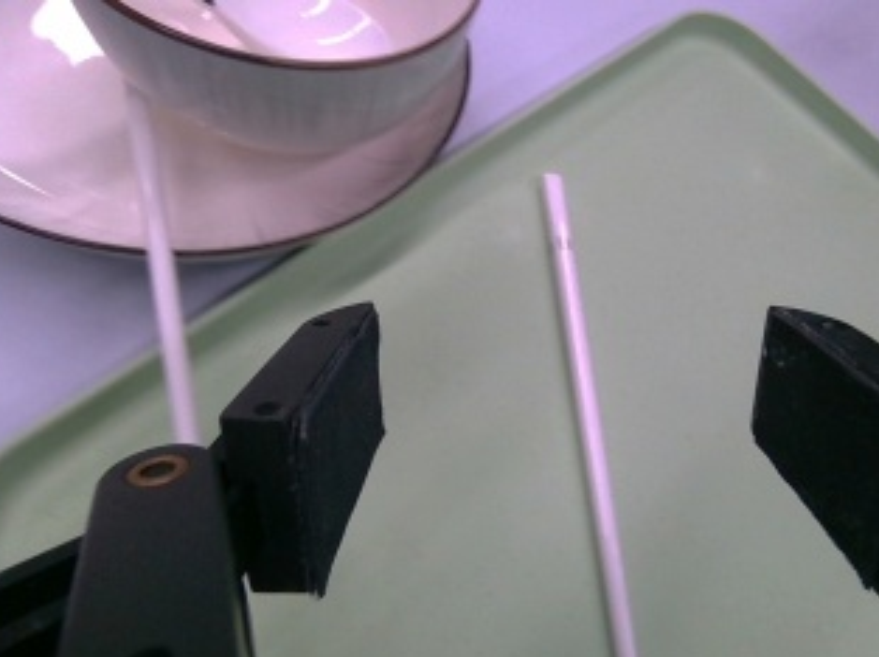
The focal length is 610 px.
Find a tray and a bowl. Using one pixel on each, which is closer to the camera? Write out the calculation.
Tray: at (751, 209), depth ≈ 26.8 cm
Bowl: at (313, 105), depth ≈ 15.7 cm
Compare the depths: 15.7 < 26.8
Answer: bowl
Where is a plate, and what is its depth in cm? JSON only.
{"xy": [18, 88], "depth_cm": 19.2}
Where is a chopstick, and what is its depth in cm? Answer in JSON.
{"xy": [551, 181], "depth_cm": 23.7}
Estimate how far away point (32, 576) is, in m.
0.064
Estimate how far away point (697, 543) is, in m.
0.197
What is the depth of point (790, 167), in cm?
28.7
